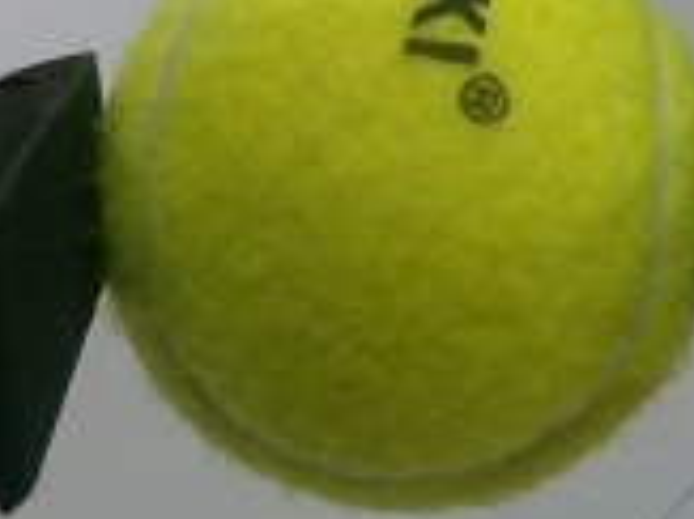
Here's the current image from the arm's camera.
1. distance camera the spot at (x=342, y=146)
3.4 inches
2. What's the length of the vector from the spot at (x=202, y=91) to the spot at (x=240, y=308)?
0.9 inches
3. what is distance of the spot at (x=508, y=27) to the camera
3.5 inches
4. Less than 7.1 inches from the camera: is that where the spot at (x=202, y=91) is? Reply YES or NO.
YES
